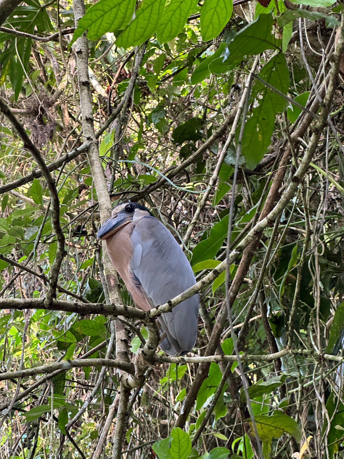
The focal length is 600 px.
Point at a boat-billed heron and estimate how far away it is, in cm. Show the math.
Pixel: (152, 271)
Opposite edges: (119, 204), (191, 348)
Size in the image = sqrt((191 - 119)^2 + (348 - 204)^2) = 161 px
Real size: about 37.0 cm
Distance = focal length * real size / size in the image = 600 * 37.0 / 161 = 137.9 cm
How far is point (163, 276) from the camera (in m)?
1.371
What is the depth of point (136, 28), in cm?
90.5
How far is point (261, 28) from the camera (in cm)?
91.4
